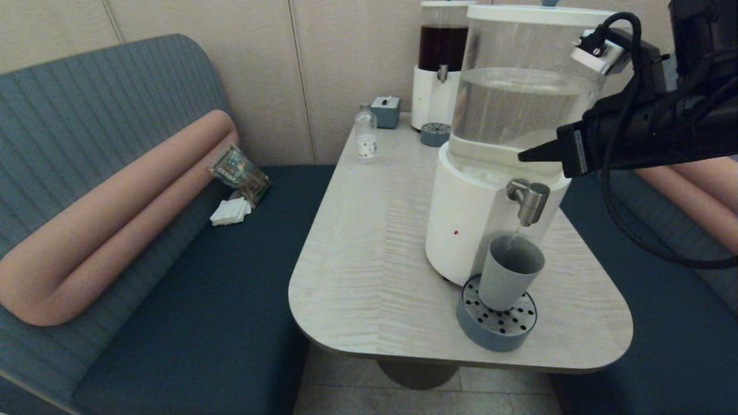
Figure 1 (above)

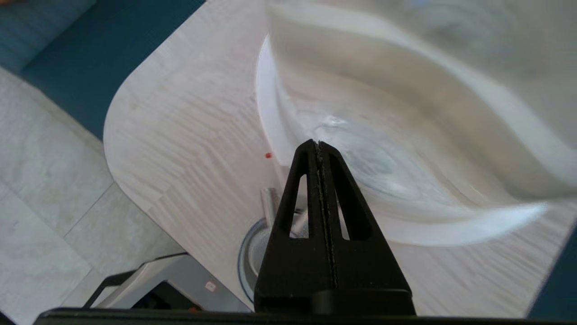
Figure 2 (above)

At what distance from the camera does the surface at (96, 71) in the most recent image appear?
80.7 centimeters
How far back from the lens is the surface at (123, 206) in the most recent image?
123.7 centimeters
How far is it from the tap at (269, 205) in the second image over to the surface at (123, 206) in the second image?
110.7 centimeters
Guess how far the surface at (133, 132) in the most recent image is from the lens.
42.7 centimeters
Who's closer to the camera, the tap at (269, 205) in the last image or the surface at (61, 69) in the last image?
The tap at (269, 205) in the last image
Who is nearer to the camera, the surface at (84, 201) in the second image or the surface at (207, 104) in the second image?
The surface at (207, 104) in the second image
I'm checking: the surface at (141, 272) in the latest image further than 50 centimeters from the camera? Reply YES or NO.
YES
